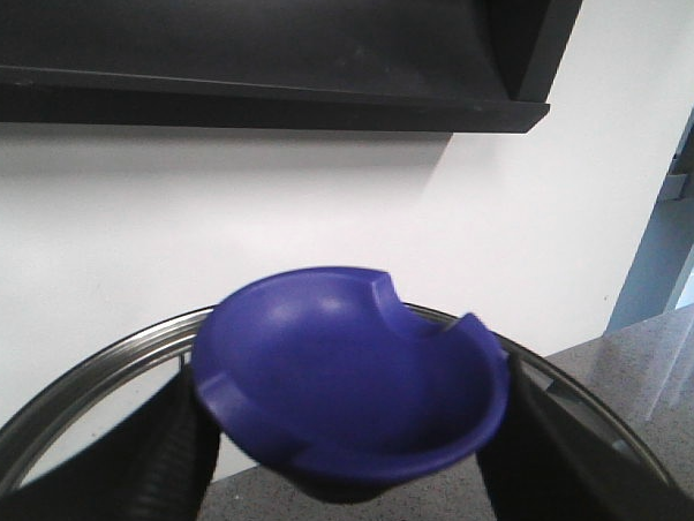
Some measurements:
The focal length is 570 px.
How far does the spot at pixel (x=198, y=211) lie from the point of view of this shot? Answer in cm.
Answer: 34.7 centimeters
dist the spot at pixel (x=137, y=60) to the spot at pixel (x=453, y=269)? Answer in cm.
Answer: 35.5 centimeters
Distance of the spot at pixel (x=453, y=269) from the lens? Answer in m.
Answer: 0.525 meters
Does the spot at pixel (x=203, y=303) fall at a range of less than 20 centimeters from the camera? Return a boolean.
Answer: False
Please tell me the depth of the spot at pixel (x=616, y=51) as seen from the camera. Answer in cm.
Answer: 51.8 centimeters
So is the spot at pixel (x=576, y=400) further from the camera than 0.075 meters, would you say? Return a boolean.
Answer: True
